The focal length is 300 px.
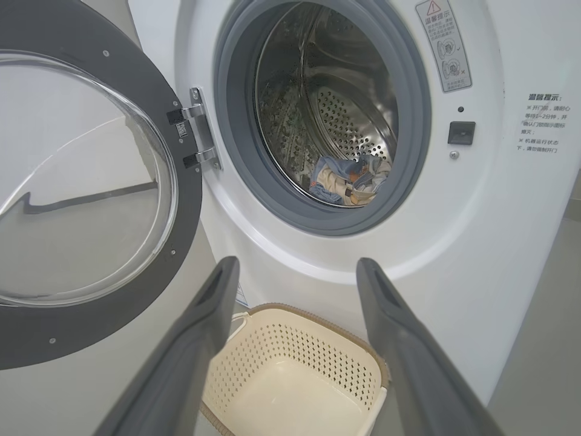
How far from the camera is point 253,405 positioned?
0.517 meters

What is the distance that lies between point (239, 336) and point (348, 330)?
0.629 ft

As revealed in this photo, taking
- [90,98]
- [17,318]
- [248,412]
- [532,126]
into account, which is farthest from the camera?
[248,412]

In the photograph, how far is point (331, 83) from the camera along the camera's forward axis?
24.76 inches

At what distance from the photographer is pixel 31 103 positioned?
33.4 centimetres

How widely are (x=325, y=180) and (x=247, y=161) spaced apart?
14.3 cm

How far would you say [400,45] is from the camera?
10.62 inches

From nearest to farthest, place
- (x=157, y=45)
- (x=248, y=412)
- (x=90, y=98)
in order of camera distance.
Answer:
(x=90, y=98)
(x=157, y=45)
(x=248, y=412)

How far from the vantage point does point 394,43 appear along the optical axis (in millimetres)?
273

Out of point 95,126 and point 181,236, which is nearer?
point 95,126

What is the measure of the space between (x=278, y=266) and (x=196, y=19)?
1.327 feet

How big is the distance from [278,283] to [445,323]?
292 millimetres

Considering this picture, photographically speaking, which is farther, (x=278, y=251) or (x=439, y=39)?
(x=278, y=251)

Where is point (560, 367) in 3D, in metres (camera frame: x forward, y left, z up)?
(0.484, -0.463, -0.257)

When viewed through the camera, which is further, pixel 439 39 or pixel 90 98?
pixel 90 98

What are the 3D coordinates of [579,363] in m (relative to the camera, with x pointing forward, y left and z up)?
(0.484, -0.499, -0.252)

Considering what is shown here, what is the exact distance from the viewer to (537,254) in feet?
0.887

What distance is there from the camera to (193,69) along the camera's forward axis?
1.464 ft

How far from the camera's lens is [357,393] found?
48.2 cm

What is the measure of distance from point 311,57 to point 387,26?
1.223 feet

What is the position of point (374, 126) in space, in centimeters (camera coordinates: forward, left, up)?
(62.4, -17.7, 19.5)

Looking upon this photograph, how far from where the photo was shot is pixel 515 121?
0.767 feet

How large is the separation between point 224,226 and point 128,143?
0.764 feet
